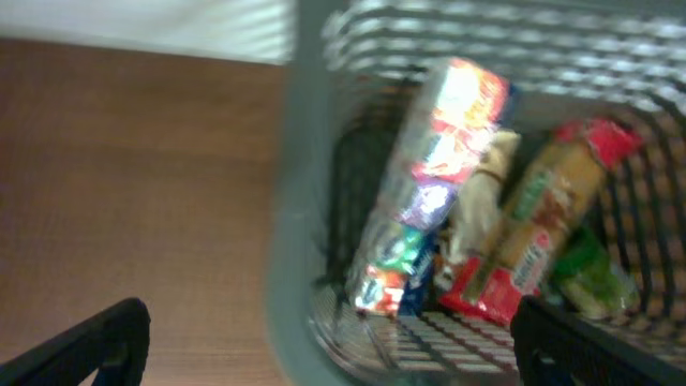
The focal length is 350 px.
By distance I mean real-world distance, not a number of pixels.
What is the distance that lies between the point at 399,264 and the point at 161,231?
302mm

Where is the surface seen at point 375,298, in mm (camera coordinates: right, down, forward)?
(33, 109, 362)

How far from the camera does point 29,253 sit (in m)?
0.420

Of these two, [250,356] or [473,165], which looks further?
[473,165]

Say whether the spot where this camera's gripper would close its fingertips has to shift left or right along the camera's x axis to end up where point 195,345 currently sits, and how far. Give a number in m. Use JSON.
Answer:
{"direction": "left", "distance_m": 0.175}

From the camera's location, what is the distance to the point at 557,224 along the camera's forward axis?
38.1 centimetres

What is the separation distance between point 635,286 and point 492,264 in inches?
6.73

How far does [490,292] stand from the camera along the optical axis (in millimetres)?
366

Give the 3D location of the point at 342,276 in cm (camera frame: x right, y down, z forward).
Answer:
(-0.1, 9.9, 41.9)

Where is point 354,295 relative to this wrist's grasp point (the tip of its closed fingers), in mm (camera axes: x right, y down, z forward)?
(12, 74, 275)

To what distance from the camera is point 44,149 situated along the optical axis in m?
0.452

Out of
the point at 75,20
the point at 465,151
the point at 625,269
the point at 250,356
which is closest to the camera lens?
the point at 250,356

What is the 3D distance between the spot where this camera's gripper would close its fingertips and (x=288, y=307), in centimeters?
8.7

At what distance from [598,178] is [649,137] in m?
0.066

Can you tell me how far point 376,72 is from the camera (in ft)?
1.197

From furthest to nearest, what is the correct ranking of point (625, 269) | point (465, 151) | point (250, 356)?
point (625, 269) > point (465, 151) > point (250, 356)

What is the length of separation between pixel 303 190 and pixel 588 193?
35.8 centimetres

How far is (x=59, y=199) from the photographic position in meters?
0.439

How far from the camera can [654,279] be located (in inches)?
14.94

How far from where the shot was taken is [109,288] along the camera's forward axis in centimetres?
41.9

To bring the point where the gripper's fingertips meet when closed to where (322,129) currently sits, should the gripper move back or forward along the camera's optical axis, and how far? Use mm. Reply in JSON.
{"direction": "forward", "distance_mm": 133}

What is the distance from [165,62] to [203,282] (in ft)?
1.043

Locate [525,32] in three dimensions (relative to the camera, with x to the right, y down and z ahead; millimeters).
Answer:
(160, -142, 303)

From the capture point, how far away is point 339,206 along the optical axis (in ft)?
1.446

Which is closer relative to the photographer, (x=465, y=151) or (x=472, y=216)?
(x=465, y=151)

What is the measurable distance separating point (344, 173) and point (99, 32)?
38.7 cm
